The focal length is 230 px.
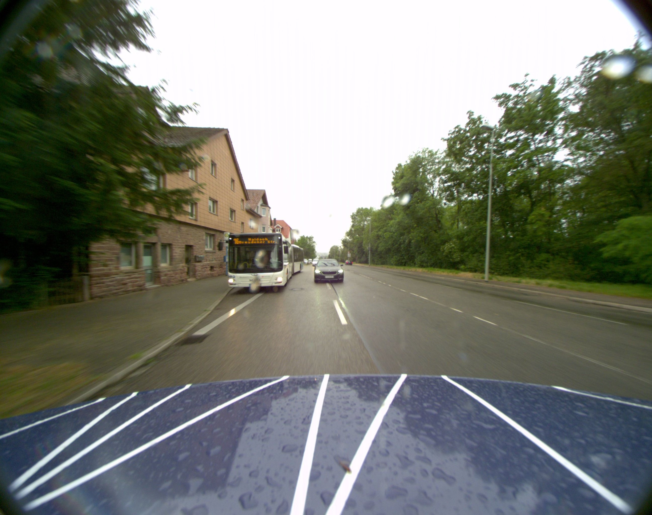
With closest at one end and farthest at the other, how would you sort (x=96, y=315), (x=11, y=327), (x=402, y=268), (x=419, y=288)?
(x=11, y=327) → (x=96, y=315) → (x=419, y=288) → (x=402, y=268)

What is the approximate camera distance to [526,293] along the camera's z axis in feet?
36.5

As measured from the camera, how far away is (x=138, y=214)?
18.1 ft

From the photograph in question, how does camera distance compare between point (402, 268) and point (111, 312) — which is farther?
point (402, 268)

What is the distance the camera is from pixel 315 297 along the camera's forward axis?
962 centimetres

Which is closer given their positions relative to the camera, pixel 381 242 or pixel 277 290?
pixel 277 290

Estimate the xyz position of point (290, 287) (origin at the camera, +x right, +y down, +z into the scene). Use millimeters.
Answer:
(-2148, 1576, 13412)

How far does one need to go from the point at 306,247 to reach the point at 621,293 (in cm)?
5537

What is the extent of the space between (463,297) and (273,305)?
763 centimetres

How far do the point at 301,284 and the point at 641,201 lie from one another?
2099cm

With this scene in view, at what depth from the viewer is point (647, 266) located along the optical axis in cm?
1045

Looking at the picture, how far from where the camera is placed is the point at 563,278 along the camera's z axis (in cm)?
1434

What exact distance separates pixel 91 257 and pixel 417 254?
35.4m

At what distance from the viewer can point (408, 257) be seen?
1445 inches

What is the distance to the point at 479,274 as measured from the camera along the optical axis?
18.7 m

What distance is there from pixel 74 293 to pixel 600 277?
2715 centimetres

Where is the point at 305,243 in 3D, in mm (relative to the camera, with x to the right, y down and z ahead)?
(-6051, -4470, 62537)

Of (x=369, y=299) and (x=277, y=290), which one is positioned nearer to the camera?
(x=369, y=299)

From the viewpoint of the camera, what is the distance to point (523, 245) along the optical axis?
17.0 m

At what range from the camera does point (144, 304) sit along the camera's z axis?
7.94m

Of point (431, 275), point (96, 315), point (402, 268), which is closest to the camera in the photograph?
point (96, 315)

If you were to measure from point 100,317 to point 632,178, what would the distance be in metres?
28.0

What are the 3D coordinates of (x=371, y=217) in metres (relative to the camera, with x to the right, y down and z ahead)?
(11.47, -11.05, 59.09)
